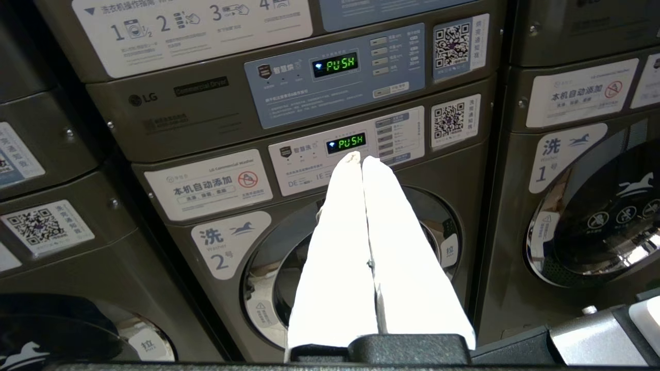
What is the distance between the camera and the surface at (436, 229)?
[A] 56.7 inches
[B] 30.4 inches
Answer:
B
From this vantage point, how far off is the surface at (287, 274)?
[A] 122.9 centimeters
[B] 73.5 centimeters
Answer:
B
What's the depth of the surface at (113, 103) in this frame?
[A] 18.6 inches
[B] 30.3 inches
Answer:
A
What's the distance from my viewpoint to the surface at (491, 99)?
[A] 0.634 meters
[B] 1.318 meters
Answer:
A
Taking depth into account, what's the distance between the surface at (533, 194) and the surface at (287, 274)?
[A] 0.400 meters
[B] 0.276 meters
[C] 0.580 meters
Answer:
C
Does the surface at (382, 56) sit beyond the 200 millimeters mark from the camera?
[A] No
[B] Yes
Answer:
B
